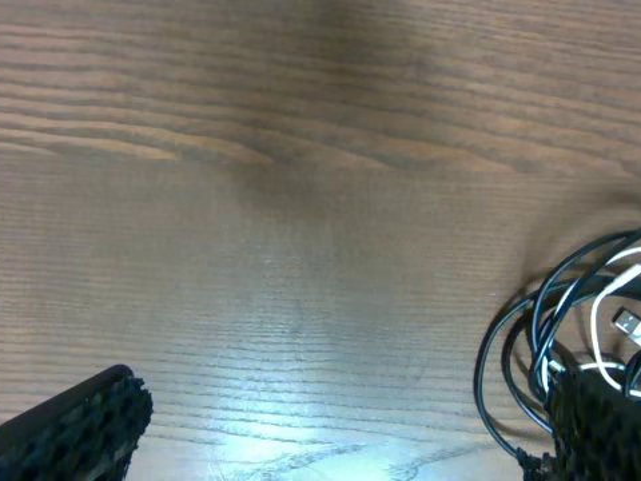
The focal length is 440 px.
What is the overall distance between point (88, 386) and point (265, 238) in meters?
0.201

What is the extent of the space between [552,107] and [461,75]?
0.222 feet

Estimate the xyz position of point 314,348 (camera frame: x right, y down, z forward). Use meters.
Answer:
(-0.003, 0.069, 0.281)

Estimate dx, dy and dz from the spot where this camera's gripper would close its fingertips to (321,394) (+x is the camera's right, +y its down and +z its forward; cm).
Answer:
(-0.5, 6.6, 18.5)

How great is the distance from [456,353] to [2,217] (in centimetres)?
30.0

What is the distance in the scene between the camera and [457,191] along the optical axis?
28.6 centimetres

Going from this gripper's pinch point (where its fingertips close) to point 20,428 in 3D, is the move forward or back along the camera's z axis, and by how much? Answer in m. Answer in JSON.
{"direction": "back", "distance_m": 0.027}

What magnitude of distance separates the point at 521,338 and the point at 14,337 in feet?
1.063

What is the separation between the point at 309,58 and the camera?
28.6 cm

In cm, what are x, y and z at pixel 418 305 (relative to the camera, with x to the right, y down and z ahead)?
(6.5, 4.3, 28.3)

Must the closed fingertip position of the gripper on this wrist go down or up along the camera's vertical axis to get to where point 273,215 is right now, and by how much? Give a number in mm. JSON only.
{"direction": "up", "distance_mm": 50}

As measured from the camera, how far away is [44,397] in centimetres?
27.7

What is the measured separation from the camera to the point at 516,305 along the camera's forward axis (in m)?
0.277

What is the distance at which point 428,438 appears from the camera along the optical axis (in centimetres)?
28.1

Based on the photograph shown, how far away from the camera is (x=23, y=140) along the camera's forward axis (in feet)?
0.920

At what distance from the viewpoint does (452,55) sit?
28.9 centimetres

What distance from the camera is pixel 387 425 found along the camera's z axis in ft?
0.921

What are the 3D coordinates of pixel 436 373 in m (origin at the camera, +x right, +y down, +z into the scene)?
(0.077, 0.088, 0.282)

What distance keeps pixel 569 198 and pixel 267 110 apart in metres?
0.213

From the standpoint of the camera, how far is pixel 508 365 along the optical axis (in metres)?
0.279

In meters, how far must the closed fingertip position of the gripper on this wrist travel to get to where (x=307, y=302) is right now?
0.187

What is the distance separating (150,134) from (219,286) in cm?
10.6
